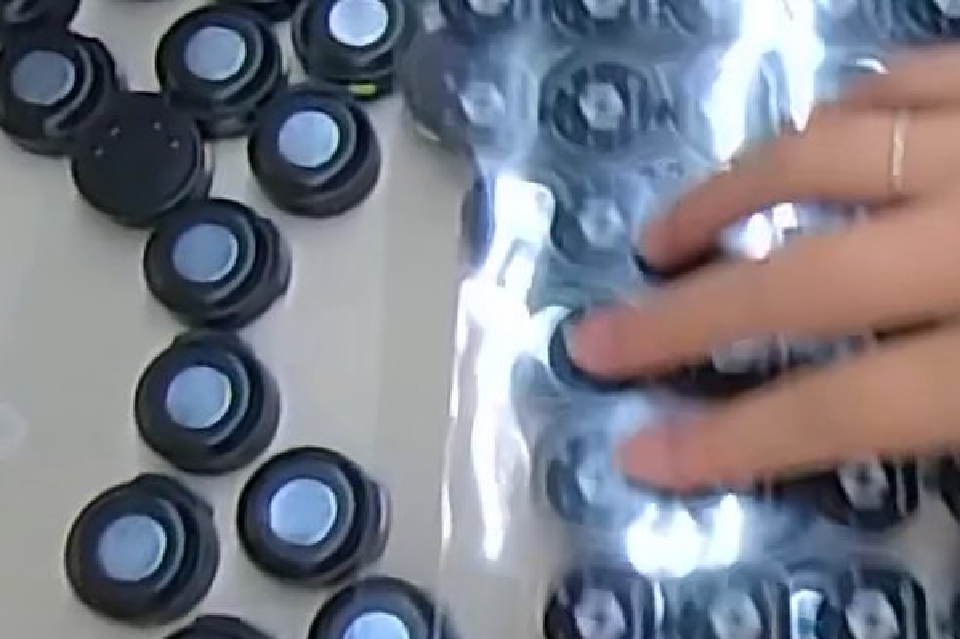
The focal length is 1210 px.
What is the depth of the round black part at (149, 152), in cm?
27.9
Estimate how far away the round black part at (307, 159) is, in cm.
28.1
